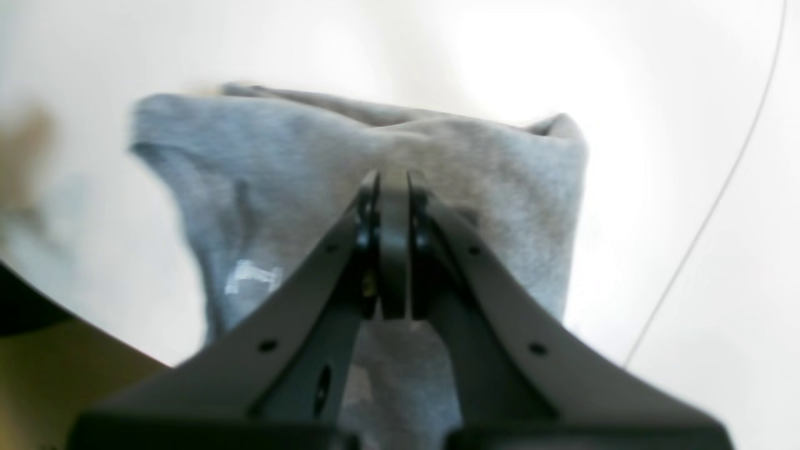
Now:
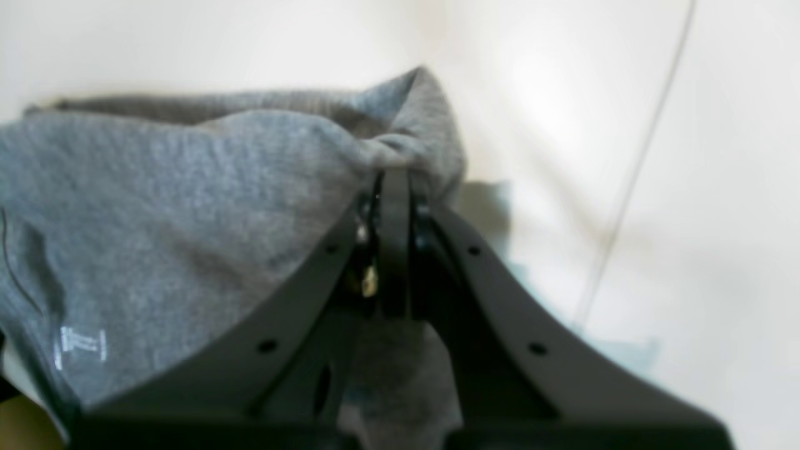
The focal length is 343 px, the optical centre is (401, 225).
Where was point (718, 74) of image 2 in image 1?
[769, 153]
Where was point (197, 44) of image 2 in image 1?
[401, 62]
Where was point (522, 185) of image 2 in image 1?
[623, 204]
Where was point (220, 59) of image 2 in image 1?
[416, 76]
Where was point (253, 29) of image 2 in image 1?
[450, 61]
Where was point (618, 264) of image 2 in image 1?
[680, 272]
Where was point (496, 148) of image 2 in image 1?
[611, 176]
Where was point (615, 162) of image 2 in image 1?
[692, 199]
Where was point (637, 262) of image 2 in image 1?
[693, 272]
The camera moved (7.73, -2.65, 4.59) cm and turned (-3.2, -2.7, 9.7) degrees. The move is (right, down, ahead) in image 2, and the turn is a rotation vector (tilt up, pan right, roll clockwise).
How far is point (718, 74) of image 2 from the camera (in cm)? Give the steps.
In image 1: (769, 153)
Lens distortion: too large to triangulate
Estimated depth ≈ 10.7 cm
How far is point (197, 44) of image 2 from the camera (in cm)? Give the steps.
In image 1: (401, 62)
Lens distortion: small
Corrected for the turn = (401, 62) rotated by (3.2, 2.7, -9.7) degrees = (387, 39)
Parallax in x = 387 − 197 = 190 px
Pixels from centre = 387 − 401 = -14 px
Depth = (focal length × move right − pixels from centre × move ahead) ÷ parallax = (343 × 7.73 − (-14) × 4.59) ÷ 190 = (2651.39 − (-64.26)) ÷ 190 = 2715.65 ÷ 190 = 14.3 cm
